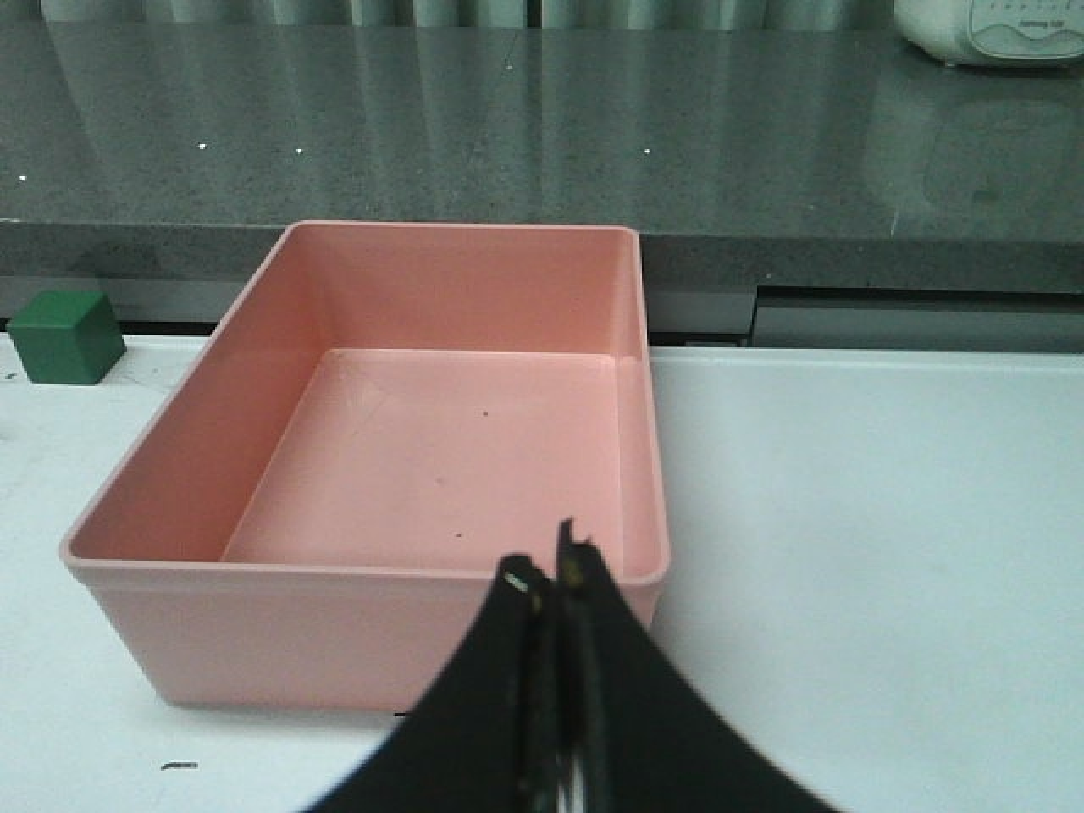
Grasp planning: width of the pink bin at pixel column 381, row 585? No need to be exact. Don't use digits. twenty-four centimetres
